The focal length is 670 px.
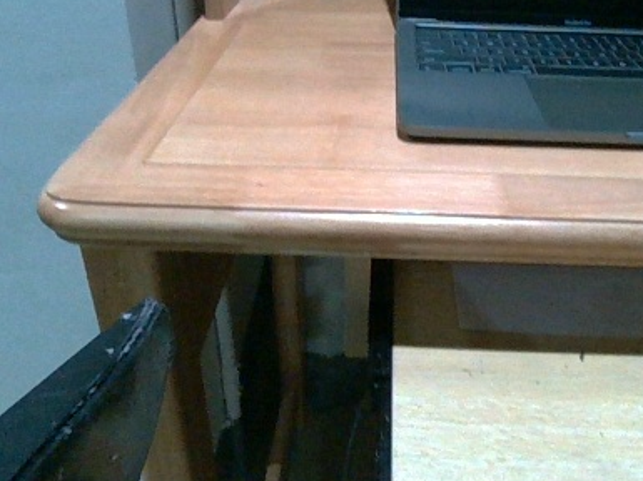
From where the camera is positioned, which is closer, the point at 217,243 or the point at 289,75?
the point at 217,243

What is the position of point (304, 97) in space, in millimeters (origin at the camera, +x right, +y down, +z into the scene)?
(-11, -100, 462)

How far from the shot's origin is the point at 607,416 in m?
0.303

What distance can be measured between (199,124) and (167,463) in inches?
8.53

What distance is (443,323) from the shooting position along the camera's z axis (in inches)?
14.10

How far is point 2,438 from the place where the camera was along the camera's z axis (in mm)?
76

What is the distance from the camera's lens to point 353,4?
0.620 metres

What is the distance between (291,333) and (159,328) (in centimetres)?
89.6

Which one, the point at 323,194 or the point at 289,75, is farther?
the point at 289,75

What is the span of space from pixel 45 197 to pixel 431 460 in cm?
22.5

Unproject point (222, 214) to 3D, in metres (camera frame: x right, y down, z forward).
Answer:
(-0.048, -0.013, 0.337)

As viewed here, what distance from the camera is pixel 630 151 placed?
1.243ft

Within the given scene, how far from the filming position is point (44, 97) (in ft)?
2.030

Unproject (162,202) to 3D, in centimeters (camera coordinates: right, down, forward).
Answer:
(-7.9, -1.9, 34.5)

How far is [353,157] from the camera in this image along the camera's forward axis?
38.5 cm

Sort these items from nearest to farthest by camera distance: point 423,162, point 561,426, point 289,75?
point 561,426
point 423,162
point 289,75

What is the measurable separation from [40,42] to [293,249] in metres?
0.384

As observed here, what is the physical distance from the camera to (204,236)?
336 mm

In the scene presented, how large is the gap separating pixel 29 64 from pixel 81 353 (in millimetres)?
587

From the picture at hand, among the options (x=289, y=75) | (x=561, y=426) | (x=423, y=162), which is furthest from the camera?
(x=289, y=75)

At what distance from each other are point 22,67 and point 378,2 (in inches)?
12.87

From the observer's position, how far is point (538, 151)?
1.254ft
